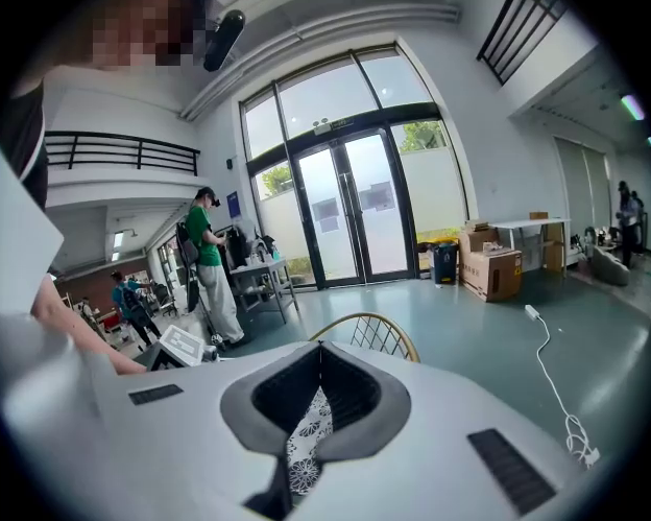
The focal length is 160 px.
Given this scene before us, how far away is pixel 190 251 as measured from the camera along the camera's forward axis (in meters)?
1.175

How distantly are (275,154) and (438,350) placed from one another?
333.6 cm

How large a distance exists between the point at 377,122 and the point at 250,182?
2.347m

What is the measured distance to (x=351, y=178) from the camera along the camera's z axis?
7.141 ft

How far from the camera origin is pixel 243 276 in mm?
1811

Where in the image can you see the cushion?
[303,453]

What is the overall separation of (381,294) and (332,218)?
4.384 feet

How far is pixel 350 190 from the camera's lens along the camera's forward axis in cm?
222.3

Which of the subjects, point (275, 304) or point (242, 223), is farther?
point (242, 223)

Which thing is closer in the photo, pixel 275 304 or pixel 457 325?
pixel 457 325

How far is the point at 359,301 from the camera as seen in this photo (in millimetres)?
1952

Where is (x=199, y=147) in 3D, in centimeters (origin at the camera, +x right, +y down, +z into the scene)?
(-276.4, -251.0, 248.8)

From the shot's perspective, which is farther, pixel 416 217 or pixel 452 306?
pixel 416 217

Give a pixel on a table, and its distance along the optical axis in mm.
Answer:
(254,271), 1745 mm

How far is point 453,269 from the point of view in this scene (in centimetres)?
173.6

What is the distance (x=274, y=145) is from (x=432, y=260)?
3.135 m

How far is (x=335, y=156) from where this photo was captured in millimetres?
2157

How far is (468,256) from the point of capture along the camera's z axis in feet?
4.680

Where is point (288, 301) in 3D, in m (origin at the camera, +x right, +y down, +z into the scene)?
(-0.470, 0.517, 1.934)
